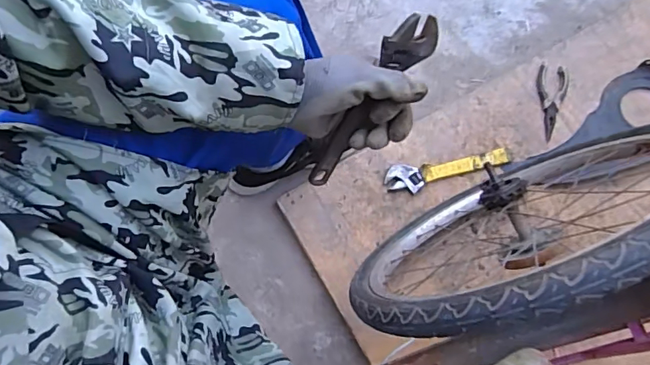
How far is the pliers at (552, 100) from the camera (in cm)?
91.7
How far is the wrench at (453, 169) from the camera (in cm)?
88.7
